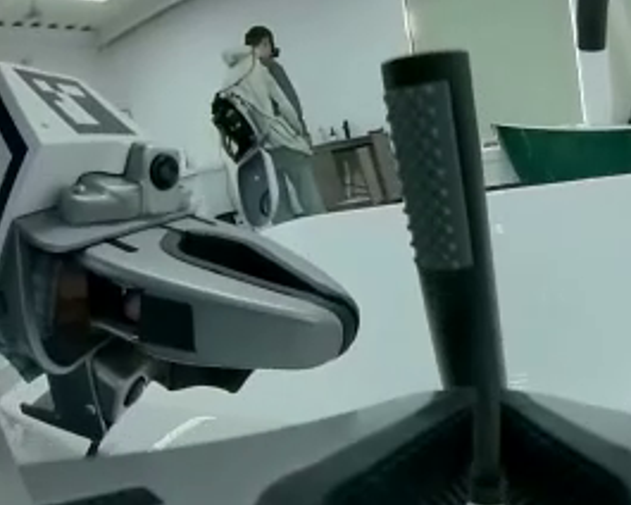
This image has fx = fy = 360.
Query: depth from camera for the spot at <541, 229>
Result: ~0.65 metres
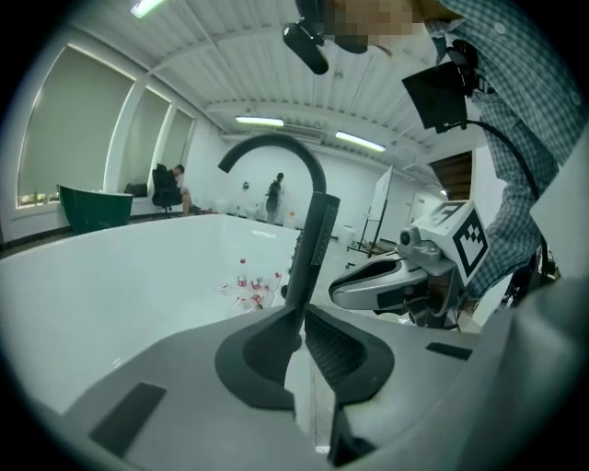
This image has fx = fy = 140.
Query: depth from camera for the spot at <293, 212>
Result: ~3.89 metres
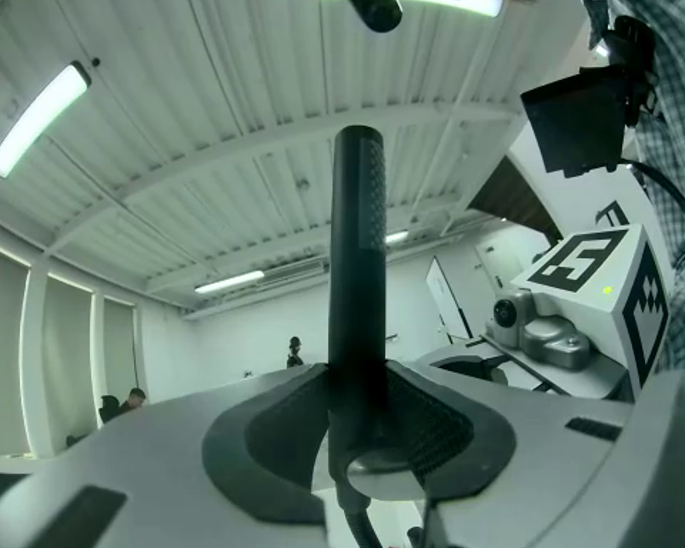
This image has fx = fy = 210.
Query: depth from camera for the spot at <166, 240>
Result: ~2.32 metres
